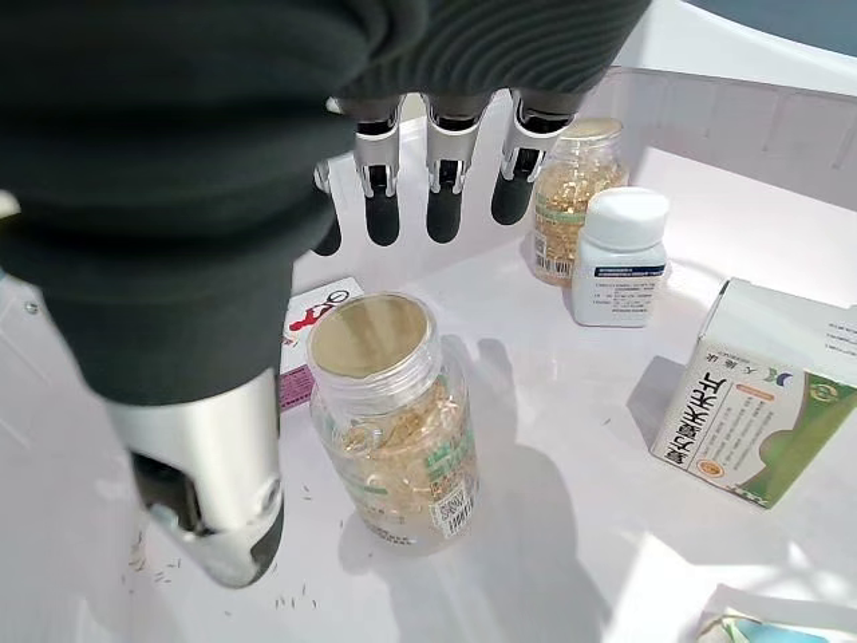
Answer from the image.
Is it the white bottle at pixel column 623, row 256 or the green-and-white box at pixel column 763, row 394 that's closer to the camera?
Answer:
green-and-white box
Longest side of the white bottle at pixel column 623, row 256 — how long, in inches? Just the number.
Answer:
3.1
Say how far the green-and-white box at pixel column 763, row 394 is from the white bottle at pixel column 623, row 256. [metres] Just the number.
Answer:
0.101
